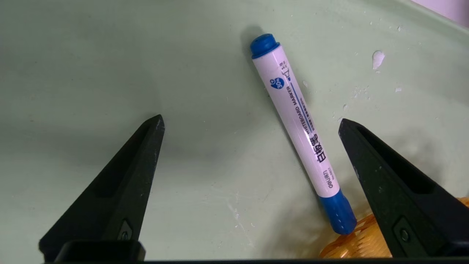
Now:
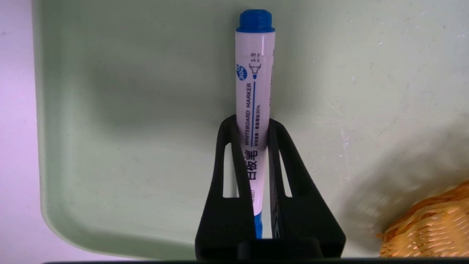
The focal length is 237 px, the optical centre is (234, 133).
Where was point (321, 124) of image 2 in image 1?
[208, 204]
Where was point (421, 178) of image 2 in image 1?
[316, 228]
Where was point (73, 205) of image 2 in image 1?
out of view
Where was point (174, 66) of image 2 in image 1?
[57, 182]
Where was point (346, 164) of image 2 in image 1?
[244, 231]
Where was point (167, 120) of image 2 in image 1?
hidden
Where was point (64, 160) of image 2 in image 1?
out of view
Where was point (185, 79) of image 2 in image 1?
[70, 190]
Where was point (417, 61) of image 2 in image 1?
[269, 140]
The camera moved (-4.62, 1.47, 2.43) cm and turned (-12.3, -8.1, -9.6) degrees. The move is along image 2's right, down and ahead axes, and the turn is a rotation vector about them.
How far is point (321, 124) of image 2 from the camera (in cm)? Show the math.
In image 1: (208, 204)
Lens distortion: small
Without the rotation = (208, 204) rotated by (12.3, 8.1, 9.6) degrees = (235, 149)
Disparity in x = 235 − 321 = -86 px
Pixels from centre = 235 − 234 = 1 px
Depth = (focal length × move right − pixels from centre × move ahead) ÷ disparity = (237 × (-4.62) − 1 × 2.43) ÷ (-86) = (-1094.94 − 2.43) ÷ (-86) = -1097.37 ÷ (-86) = 12.8 cm
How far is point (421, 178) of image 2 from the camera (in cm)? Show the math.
In image 1: (316, 228)
Lens distortion: small
Without the rotation = (316, 228) rotated by (12.3, 8.1, 9.6) degrees = (336, 191)
Disparity in x = 336 − 421 = -85 px
Pixels from centre = 336 − 234 = 102 px
Depth = (focal length × move right − pixels from centre × move ahead) ÷ disparity = (237 × (-4.62) − 102 × 2.43) ÷ (-85) = (-1094.94 − 247.86) ÷ (-85) = -1342.8 ÷ (-85) = 15.8 cm
